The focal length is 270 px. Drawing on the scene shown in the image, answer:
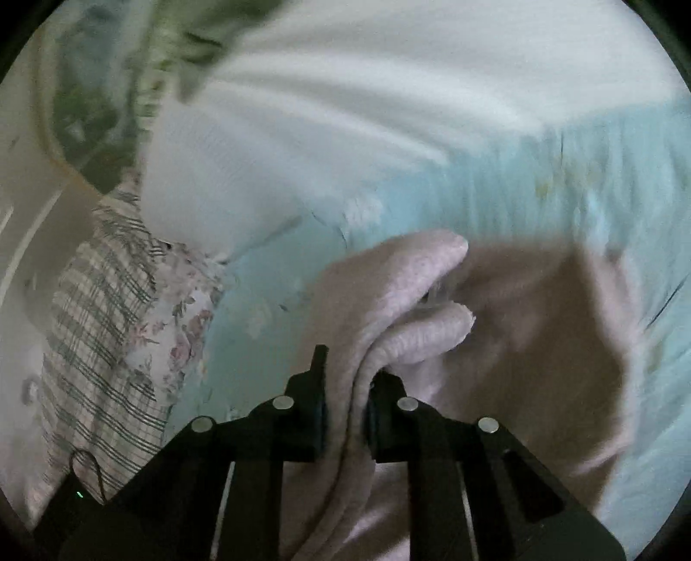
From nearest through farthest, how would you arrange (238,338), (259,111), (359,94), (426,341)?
1. (426,341)
2. (359,94)
3. (259,111)
4. (238,338)

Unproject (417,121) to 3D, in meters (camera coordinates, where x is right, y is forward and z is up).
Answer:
(0.079, 0.240, 0.176)

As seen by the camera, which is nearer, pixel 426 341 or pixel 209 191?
pixel 426 341

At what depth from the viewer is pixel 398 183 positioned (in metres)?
0.30

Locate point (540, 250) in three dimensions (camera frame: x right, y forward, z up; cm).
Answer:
(13.7, 14.7, 2.3)

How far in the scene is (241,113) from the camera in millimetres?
269

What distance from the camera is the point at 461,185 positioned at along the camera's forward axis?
24.1cm

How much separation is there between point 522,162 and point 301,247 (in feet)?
1.05

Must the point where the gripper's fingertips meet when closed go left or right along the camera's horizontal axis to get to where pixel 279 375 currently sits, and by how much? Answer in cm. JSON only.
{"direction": "left", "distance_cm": 8.4}

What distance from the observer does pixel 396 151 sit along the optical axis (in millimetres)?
280

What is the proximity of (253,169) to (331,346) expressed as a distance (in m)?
0.34

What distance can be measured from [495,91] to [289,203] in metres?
0.34

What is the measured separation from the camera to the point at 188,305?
604 millimetres

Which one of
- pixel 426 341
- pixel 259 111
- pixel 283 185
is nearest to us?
pixel 426 341

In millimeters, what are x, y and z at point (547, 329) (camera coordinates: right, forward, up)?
(123, 124, -27)

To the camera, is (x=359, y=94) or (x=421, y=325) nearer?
(x=421, y=325)

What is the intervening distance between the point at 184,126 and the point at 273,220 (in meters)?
0.23

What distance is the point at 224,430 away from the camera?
65 millimetres

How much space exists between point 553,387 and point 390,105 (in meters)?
0.29

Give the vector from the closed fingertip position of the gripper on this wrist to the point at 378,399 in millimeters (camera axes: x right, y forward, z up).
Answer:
(10, -47, -2)

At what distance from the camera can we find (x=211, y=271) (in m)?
0.66

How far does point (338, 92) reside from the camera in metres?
0.23

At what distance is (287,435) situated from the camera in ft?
0.22

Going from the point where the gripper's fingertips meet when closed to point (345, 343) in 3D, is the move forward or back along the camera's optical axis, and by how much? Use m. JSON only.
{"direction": "back", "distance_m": 0.031}

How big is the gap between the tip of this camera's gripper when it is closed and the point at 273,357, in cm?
24.7

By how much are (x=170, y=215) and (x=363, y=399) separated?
0.64m

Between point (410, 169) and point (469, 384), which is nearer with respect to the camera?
point (469, 384)
